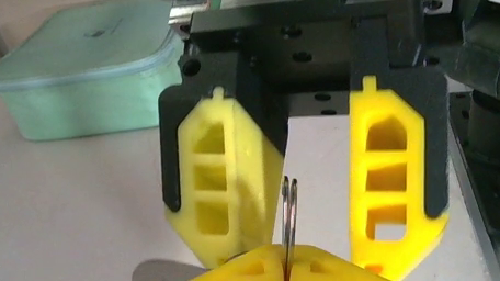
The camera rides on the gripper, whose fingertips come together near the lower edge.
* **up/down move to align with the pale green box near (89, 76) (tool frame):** 10.3 cm down
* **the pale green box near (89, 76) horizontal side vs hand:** left
